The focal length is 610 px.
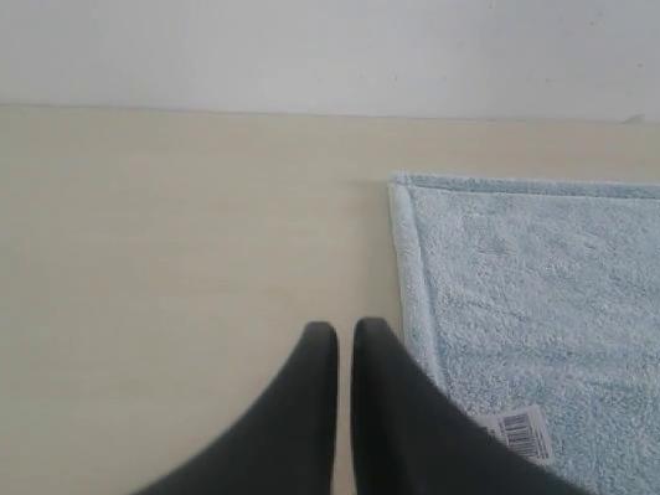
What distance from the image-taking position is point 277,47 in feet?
2.095

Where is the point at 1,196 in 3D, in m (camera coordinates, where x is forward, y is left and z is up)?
(0.520, 0.273, 0.043)

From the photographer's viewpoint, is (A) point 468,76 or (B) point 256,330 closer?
(B) point 256,330

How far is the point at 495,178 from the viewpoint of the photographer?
569 millimetres

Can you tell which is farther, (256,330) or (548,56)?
(548,56)

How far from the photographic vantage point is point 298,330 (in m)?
0.393

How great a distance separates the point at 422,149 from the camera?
61.5 centimetres

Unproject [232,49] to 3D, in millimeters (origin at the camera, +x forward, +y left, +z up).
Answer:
(639, 102, 208)

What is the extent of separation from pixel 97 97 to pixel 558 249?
50.5 centimetres

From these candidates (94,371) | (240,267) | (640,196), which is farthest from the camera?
(640,196)

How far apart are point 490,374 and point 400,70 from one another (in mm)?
395

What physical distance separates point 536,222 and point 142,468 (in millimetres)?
353

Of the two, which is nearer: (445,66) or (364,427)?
(364,427)

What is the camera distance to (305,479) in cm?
6.4

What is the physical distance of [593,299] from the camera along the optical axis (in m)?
0.424

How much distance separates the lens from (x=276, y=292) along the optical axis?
42.5 cm

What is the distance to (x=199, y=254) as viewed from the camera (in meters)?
0.458

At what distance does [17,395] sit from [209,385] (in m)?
0.104

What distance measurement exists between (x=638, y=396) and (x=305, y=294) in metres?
0.213

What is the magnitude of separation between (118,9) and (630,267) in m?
0.528

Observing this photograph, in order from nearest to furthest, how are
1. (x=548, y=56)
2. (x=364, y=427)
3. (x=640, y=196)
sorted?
(x=364, y=427), (x=640, y=196), (x=548, y=56)

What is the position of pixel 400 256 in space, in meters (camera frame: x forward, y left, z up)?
(0.461, -0.053, -0.007)

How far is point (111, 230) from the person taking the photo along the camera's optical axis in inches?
19.06
